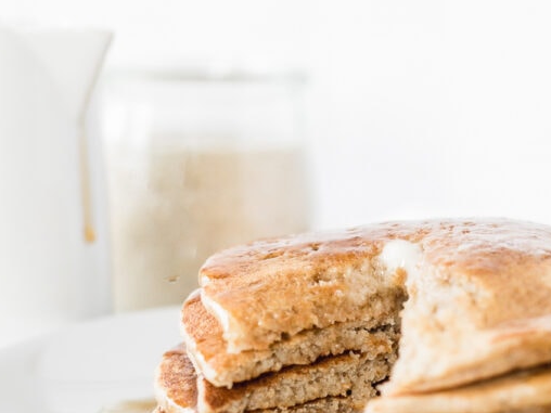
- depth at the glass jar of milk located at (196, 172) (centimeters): 55.5
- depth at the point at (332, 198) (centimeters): 75.6
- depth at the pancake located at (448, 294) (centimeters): 37.3
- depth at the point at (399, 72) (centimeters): 72.9
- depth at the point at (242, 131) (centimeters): 56.3
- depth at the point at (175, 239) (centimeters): 56.0
